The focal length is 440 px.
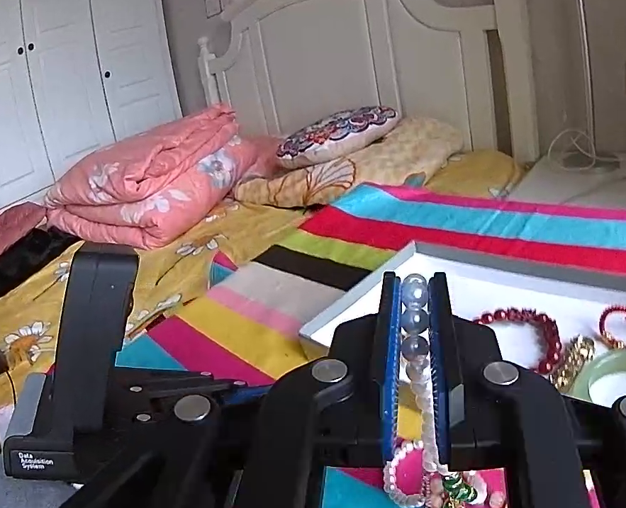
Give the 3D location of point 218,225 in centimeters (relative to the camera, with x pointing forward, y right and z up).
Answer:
(122.3, -26.9, 7.3)

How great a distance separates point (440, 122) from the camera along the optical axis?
1.221 metres

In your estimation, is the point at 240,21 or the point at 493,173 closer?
the point at 493,173

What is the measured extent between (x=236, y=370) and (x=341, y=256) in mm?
206

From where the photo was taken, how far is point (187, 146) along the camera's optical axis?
125.6 cm

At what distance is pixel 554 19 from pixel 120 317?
46.95 inches

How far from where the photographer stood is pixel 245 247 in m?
1.023

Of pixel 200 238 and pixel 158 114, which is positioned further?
pixel 158 114

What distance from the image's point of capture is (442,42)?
3.668ft

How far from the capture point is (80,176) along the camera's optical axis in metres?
1.283

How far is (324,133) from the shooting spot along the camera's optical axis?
3.902 feet

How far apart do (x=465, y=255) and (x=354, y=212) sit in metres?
0.247

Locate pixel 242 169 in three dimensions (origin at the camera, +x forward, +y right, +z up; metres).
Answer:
(1.392, -0.232, 0.265)

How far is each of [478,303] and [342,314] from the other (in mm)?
123

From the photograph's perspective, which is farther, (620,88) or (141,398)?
(620,88)

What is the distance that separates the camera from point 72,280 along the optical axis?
156 mm

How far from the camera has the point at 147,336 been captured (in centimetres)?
47.0

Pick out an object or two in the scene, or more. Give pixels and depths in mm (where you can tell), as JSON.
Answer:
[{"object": "pearl necklace", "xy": [415, 322]}, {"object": "folded quilt", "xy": [155, 187], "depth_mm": 1154}]
